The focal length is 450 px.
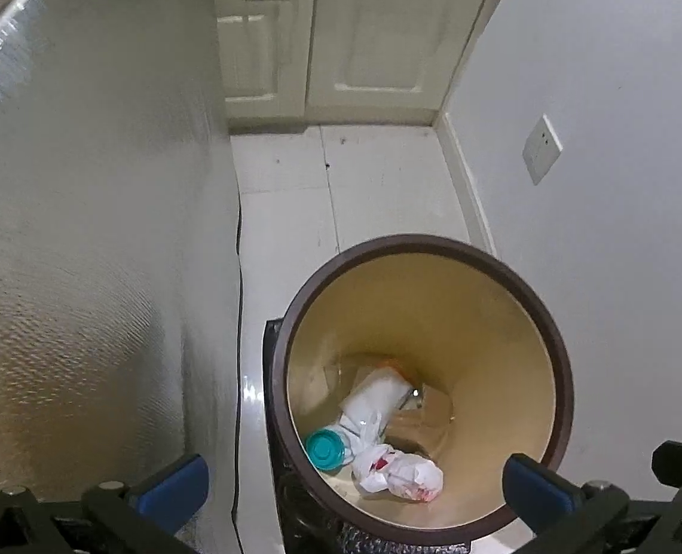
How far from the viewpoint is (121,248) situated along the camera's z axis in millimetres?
259

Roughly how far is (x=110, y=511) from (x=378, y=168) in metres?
1.045

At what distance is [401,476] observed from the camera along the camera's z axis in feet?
1.436

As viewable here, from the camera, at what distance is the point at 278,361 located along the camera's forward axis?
0.996 ft

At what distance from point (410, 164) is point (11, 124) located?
1.016m

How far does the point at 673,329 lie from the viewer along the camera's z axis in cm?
44.1

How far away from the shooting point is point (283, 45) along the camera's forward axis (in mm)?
841

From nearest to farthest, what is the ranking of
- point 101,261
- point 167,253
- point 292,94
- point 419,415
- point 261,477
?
point 101,261 < point 167,253 < point 419,415 < point 261,477 < point 292,94

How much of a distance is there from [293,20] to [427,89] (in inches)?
15.11

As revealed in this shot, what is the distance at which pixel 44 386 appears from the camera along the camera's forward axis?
0.479 feet

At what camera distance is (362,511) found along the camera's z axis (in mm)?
271

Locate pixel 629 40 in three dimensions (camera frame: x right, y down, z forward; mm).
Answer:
(381, -347, 453)

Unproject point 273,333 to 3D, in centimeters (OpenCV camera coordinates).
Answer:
(-9.3, 7.7, 60.4)

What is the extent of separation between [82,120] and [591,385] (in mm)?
711

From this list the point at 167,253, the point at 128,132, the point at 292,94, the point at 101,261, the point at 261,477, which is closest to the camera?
the point at 101,261

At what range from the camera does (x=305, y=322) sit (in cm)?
33.9

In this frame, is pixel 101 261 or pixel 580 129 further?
pixel 580 129

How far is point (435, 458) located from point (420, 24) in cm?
83.8

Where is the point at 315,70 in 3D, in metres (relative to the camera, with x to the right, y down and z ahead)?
(-0.059, -0.468, 0.925)

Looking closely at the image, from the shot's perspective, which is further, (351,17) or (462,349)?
(351,17)

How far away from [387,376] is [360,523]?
273 mm

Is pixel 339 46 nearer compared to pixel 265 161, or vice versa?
pixel 339 46

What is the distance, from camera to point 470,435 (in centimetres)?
46.0
